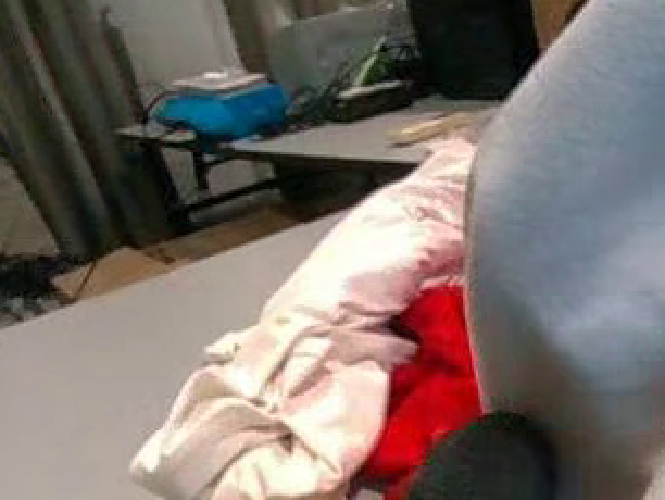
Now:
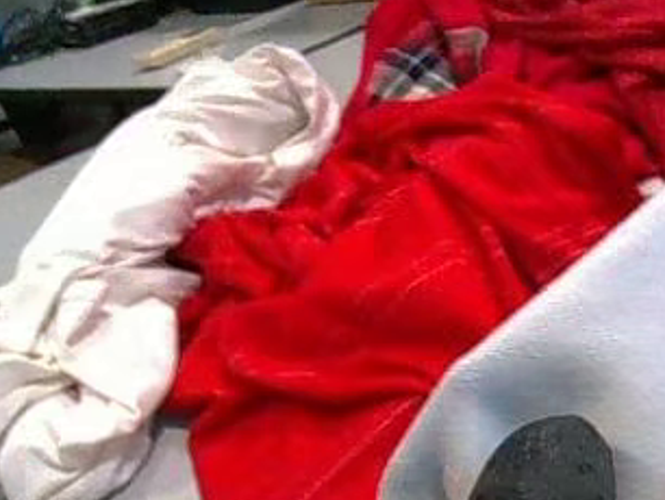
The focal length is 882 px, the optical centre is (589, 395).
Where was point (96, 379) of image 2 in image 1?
[309, 433]
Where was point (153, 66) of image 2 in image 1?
[403, 142]
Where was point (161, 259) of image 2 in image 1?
[385, 325]
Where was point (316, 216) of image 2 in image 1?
hidden
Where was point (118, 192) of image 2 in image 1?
[357, 257]
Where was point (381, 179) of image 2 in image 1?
hidden
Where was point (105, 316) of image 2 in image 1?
[326, 373]
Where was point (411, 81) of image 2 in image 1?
hidden
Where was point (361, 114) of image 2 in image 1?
hidden
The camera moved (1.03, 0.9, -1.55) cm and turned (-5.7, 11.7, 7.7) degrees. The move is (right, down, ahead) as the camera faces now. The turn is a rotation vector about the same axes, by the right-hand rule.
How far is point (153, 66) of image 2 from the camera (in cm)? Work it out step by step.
Same point in image 1: (403, 142)
Lens distortion: small
With the camera's turn undone = (403, 142) rotated by (5.7, -11.7, -7.7) degrees = (150, 65)
Disparity in x = 150 − 153 = -3 px, too small to triangulate
Depth by eye ≈ 117.2 cm
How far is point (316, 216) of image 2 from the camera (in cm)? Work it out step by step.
Same point in image 1: hidden, so can't triangulate
Depth by eye ≈ 45.7 cm
